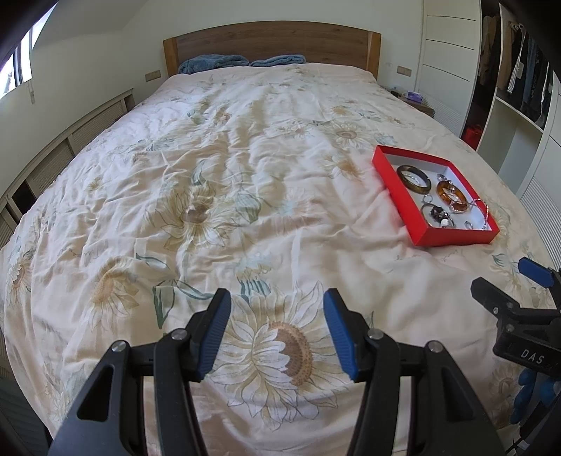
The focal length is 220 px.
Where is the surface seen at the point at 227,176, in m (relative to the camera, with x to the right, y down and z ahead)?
(-0.086, -0.101, 0.349)

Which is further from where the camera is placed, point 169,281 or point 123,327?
point 169,281

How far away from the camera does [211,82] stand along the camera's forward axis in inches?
40.03

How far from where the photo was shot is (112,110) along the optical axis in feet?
3.973

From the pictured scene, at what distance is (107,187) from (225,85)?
89.5 centimetres

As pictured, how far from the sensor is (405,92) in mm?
1485

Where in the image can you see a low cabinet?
(70, 140)

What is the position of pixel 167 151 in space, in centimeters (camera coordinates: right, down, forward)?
(-23.9, -18.5, 39.9)

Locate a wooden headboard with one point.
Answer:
[270, 44]

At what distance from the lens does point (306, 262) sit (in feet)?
0.717

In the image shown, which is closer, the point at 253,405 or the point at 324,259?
the point at 253,405

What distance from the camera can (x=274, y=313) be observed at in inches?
7.49

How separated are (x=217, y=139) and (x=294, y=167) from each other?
178 millimetres

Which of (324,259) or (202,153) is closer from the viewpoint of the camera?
(324,259)

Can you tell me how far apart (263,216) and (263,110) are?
17.26 inches

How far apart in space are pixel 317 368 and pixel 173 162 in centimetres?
39.8

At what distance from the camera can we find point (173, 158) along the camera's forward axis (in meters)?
0.371

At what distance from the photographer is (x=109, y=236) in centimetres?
25.1

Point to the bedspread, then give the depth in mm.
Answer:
(224, 182), 338 mm

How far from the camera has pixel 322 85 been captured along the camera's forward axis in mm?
898
